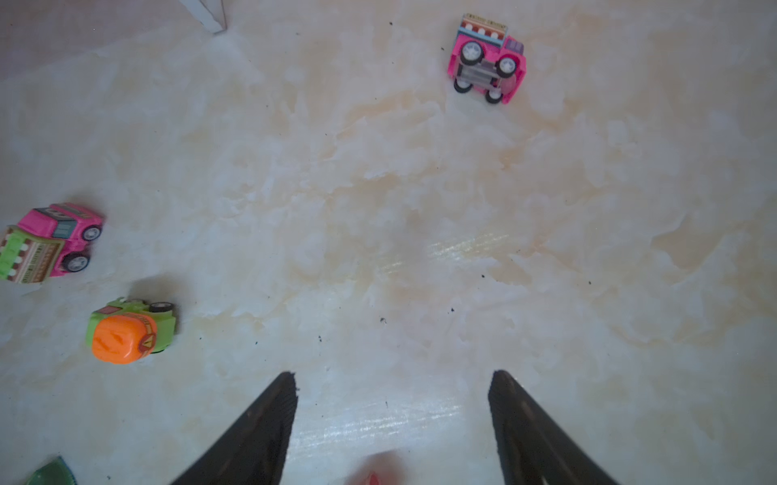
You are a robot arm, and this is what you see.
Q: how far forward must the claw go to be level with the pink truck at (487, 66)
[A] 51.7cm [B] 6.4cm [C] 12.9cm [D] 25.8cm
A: C
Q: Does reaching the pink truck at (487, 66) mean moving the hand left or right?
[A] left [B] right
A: B
